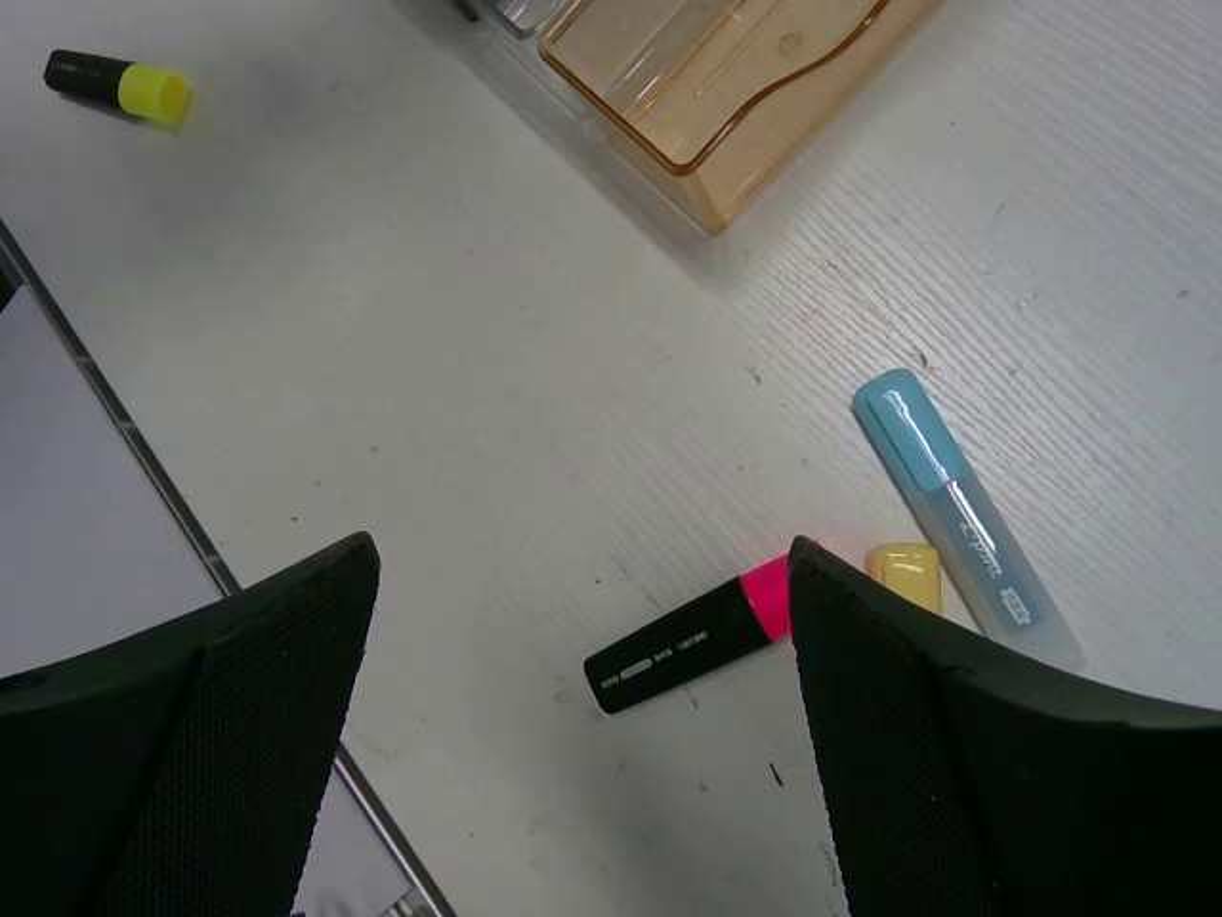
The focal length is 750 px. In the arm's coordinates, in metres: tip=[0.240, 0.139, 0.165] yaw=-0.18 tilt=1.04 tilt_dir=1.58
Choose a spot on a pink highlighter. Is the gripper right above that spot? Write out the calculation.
Pink highlighter: pixel (736, 619)
Going straight down, the gripper lands at: (716, 557)
Offset right in the picture ≈ 0.009 m
Offset up in the picture ≈ -0.023 m
Picture right, in the arm's axes = (cos(yaw), sin(yaw)) = (cos(-0.18), sin(-0.18)) = (0.984, -0.179)
Picture up, in the arm's axes = (-sin(yaw), cos(yaw)) = (0.179, 0.984)
Move = offset right × picture right + offset up × picture up = 0.009 × (0.984, -0.179) + (-0.023) × (0.179, 0.984) = (0.005, -0.024) m
New position = tip + move = (0.240, 0.139) + (0.005, -0.024) = (0.245, 0.115) m
Distance to move = √(0.005² + (-0.024)²) = 0.025 m
Lined up (within 0.02 m)? 0.025 ≥ 0.02, so no
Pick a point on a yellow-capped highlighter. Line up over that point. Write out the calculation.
Yellow-capped highlighter: pixel (905, 568)
Going straight down, the gripper lands at: (716, 557)
Offset right in the picture ≈ 0.069 m
Offset up in the picture ≈ -0.004 m
Picture right, in the arm's axes = (cos(yaw), sin(yaw)) = (cos(-0.18), sin(-0.18)) = (0.984, -0.179)
Picture up, in the arm's axes = (-sin(yaw), cos(yaw)) = (0.179, 0.984)
Move = offset right × picture right + offset up × picture up = 0.069 × (0.984, -0.179) + (-0.004) × (0.179, 0.984) = (0.067, -0.016) m
New position = tip + move = (0.240, 0.139) + (0.067, -0.016) = (0.307, 0.123) m
Distance to move = √(0.067² + (-0.016)²) = 0.069 m
Lined up before moving (within 0.02 m)? 0.069 ≥ 0.02, so no
